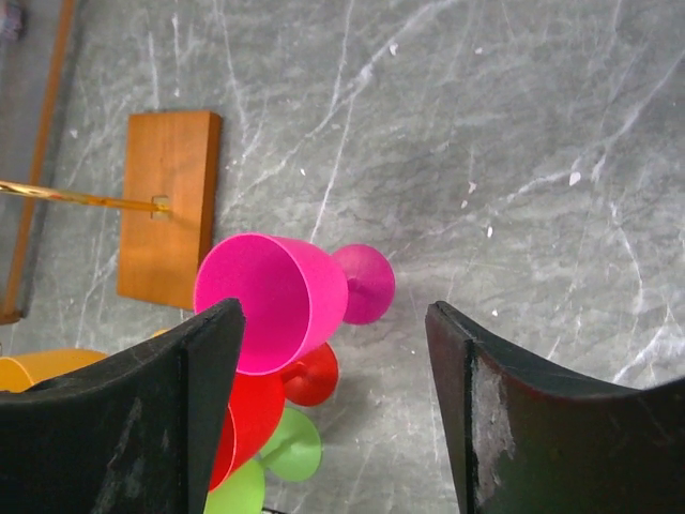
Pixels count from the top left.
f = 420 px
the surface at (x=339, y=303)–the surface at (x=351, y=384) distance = 15.7 cm.
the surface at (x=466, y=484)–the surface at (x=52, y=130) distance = 65.8 cm.
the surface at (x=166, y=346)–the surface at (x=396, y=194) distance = 30.8 cm.
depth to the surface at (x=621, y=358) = 31.4 cm.
